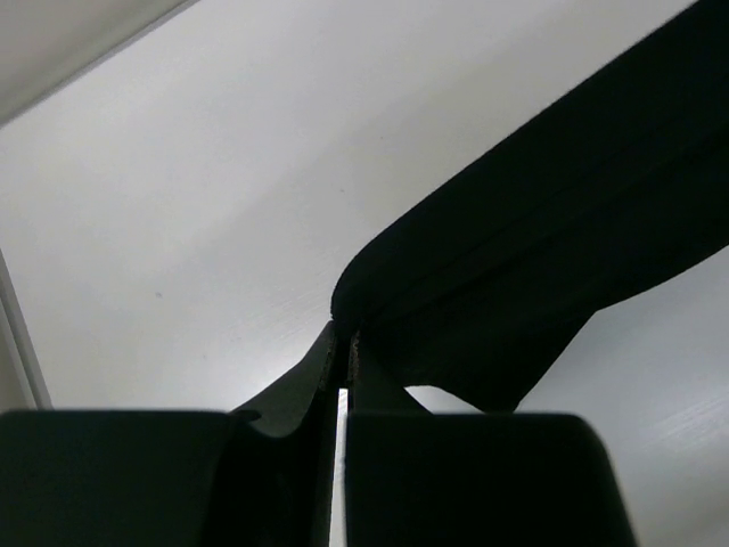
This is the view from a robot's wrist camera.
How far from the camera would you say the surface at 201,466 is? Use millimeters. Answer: 31 mm
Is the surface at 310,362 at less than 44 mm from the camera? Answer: no
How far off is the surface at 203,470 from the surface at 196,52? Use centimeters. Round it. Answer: 55 cm
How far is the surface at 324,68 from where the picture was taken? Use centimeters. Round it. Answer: 46 cm
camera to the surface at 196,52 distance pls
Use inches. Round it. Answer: 19 in
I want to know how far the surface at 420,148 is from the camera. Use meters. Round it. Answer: 0.43 m
